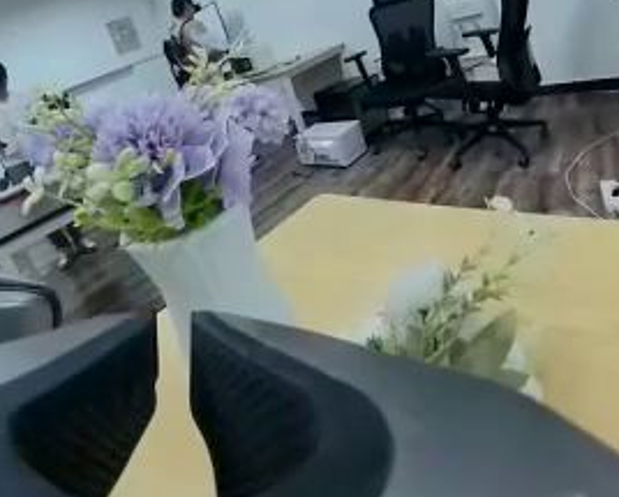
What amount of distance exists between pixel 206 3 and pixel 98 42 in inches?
74.91

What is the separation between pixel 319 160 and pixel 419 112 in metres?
0.924

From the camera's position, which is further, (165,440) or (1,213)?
(1,213)

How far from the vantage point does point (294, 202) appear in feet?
8.424

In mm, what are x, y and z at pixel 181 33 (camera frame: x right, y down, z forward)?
(-1099, -1996, 2722)

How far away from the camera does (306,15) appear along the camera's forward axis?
3.425m

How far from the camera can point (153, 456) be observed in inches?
14.85

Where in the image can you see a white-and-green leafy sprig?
[458, 303]

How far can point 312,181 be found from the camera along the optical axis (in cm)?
276.4

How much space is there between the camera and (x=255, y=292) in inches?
9.33

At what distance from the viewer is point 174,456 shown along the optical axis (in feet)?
1.240

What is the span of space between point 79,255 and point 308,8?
3477 millimetres

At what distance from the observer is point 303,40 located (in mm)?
3657

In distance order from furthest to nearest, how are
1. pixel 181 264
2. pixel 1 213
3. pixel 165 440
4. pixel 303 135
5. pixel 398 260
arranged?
1. pixel 303 135
2. pixel 1 213
3. pixel 398 260
4. pixel 165 440
5. pixel 181 264

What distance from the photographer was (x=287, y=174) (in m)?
3.012

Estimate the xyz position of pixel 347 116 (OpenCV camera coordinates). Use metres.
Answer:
(0.361, -1.067, 2.915)

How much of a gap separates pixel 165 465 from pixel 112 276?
7.301ft

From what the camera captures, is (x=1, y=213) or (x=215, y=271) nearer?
(x=215, y=271)
